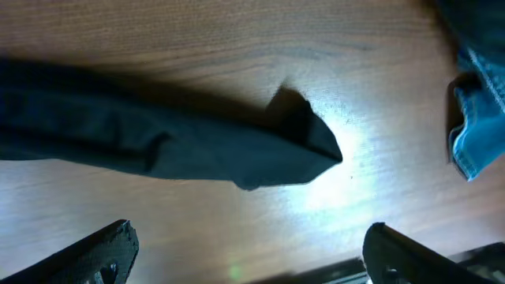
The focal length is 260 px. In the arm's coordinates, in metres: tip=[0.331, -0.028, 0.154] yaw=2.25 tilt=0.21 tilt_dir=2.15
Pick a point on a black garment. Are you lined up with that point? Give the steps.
Black garment: at (74, 119)
Going straight down, the gripper lands at: (214, 104)
Error right in the picture ≈ -0.116 m
Error up in the picture ≈ -0.002 m
Picture right, in the arm's axes = (cos(yaw), sin(yaw)) = (cos(2.25), sin(2.25)) = (-0.628, 0.778)
Picture up, in the arm's axes = (-sin(yaw), cos(yaw)) = (-0.778, -0.628)
Move = error right · picture right + error up · picture up = -0.116 · (-0.628, 0.778) + (-0.002) · (-0.778, -0.628) = (0.074, -0.089) m
Goal = tip + move = (0.331, -0.028) + (0.074, -0.089) = (0.405, -0.117) m
Length of the move = √(0.074² + (-0.089)²) = 0.116 m
Lined up (within 0.02 m)? 0.116 ≥ 0.02, so no
